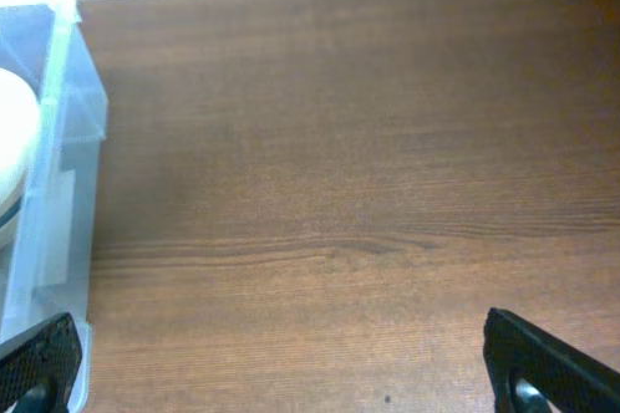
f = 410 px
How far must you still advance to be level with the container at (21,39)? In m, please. 0.363 metres
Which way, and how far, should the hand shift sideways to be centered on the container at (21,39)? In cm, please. 25.9 centimetres to the left
